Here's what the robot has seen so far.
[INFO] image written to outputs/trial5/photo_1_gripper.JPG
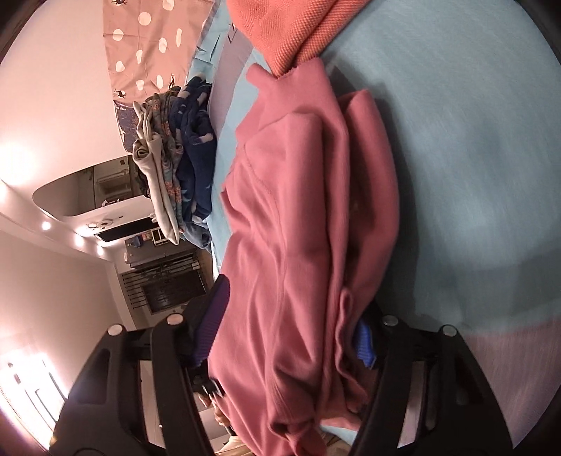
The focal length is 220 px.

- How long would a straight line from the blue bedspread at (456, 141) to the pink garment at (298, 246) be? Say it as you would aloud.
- Eight centimetres.
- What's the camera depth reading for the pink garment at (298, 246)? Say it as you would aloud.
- Nine centimetres.
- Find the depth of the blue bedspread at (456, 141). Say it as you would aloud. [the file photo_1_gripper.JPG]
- Six centimetres.
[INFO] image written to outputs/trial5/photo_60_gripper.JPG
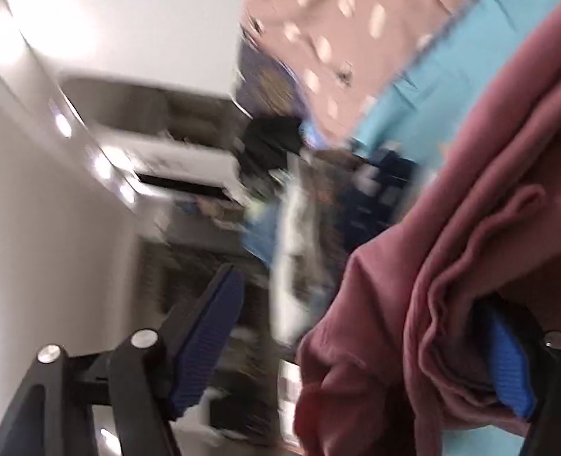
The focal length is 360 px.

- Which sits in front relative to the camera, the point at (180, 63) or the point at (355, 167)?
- The point at (355, 167).
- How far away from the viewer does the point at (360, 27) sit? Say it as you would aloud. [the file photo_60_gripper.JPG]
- Sixty-eight centimetres.
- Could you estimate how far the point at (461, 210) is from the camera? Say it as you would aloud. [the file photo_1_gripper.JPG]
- Seven centimetres.
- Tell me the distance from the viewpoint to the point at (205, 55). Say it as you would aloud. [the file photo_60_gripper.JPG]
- One hundred fifty-seven centimetres.
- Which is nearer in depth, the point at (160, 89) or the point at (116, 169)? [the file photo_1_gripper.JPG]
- The point at (160, 89).
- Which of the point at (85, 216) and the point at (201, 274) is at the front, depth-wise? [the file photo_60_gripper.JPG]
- The point at (85, 216).
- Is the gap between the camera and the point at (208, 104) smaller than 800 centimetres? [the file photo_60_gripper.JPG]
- Yes.
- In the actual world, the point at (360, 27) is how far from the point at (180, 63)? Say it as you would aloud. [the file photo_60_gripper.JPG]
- One hundred twenty-eight centimetres.
